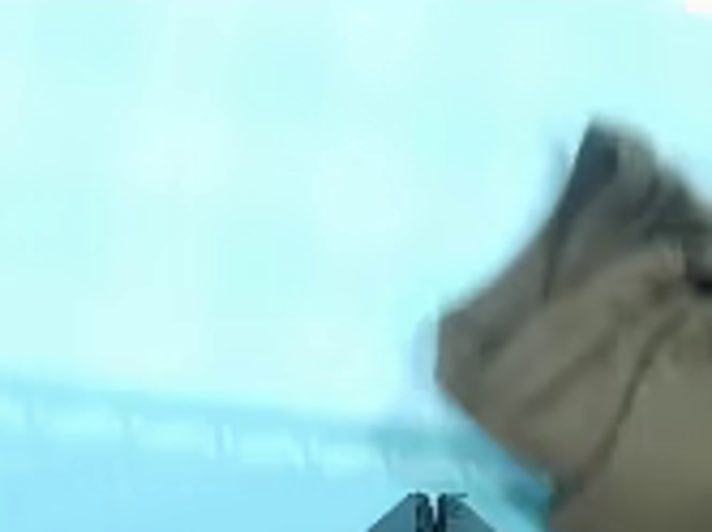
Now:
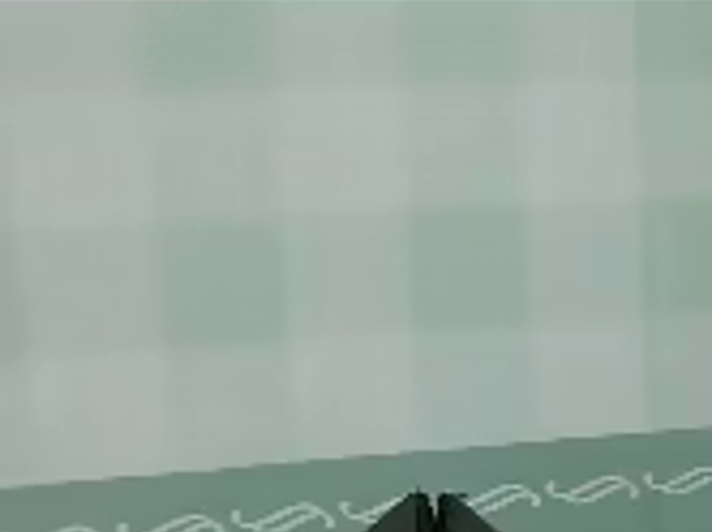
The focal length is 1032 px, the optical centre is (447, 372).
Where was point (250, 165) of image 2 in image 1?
[284, 159]
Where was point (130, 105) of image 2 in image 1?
[207, 95]
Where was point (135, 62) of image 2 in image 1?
[217, 68]
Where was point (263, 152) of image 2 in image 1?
[295, 153]
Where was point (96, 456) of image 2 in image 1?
[116, 343]
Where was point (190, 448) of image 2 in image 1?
[192, 355]
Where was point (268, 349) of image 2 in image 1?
[269, 294]
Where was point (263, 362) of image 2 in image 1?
[263, 303]
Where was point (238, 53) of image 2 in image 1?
[291, 82]
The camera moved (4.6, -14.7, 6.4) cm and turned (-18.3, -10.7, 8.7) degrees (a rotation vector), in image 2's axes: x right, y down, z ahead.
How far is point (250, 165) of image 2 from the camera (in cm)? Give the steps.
In image 1: (284, 159)
Lens distortion: small
With the camera's turn undone = (284, 159) rotated by (18.3, 10.7, -8.7) degrees = (410, -199)
Parallax in y = -199 - 165 = -364 px
Pixels from centre = -199 - 372 = -571 px
Depth = (focal length × move down - pixels from centre × move ahead) / parallax = (1032 × (-14.7) - (-571) × 6.4) / (-364) = (-15170.4 - (-3654.4)) / (-364) = -11516 / (-364) = 31.6 cm
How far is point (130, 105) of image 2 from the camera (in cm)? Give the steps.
In image 1: (207, 95)
Lens distortion: small
With the camera's turn undone = (207, 95) rotated by (18.3, 10.7, -8.7) degrees = (315, -257)
Parallax in y = -257 - 105 = -362 px
Pixels from centre = -257 - 372 = -629 px
Depth = (focal length × move down - pixels from centre × move ahead) / parallax = (1032 × (-14.7) - (-629) × 6.4) / (-362) = (-15170.4 - (-4025.6)) / (-362) = -11144.8 / (-362) = 30.8 cm
